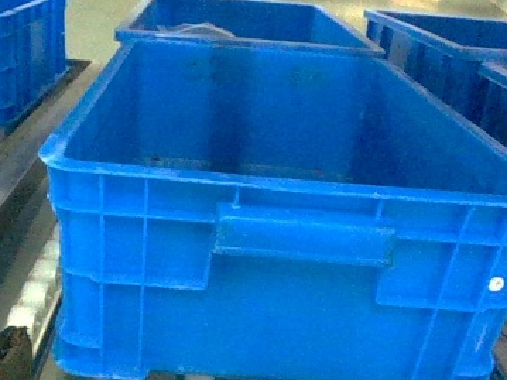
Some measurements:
**Question:** would 40 cm of forward travel leave the gripper short of the blue crate located at (x=237, y=246)
**Answer:** no

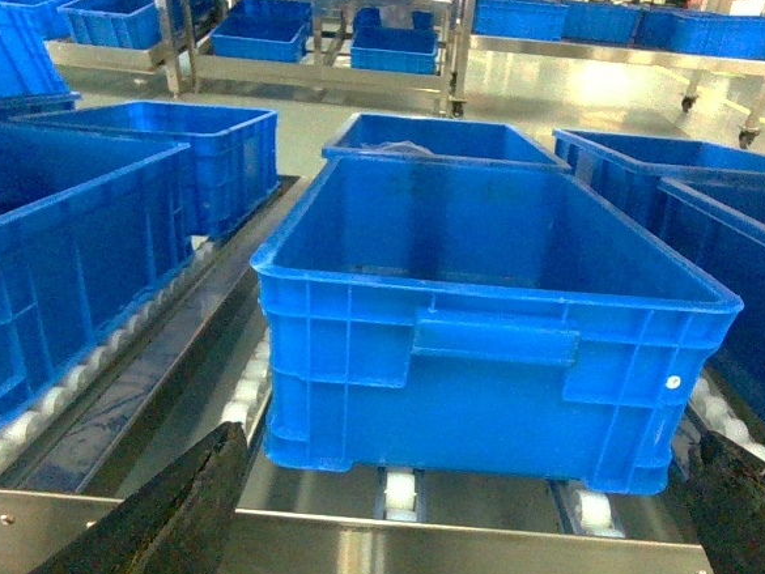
**Question:** would 10 cm of forward travel leave the gripper short of the blue crate located at (x=471, y=318)
**Answer:** yes

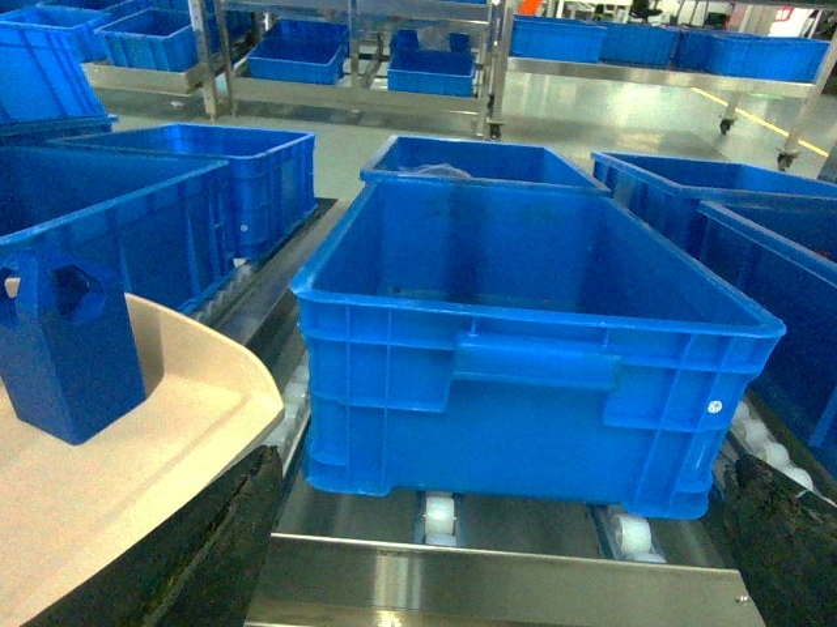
**Question:** would 40 cm of forward travel leave the gripper short of the blue crate located at (x=510, y=340)
**Answer:** no

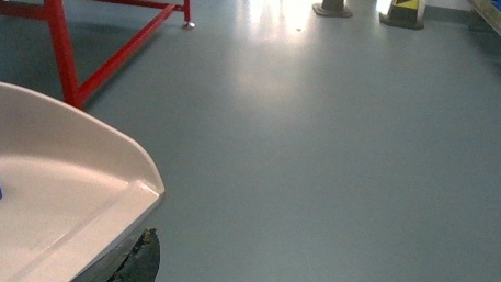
**Question:** would 20 cm of forward travel leave the gripper short of the tray located at (x=19, y=263)
**Answer:** no

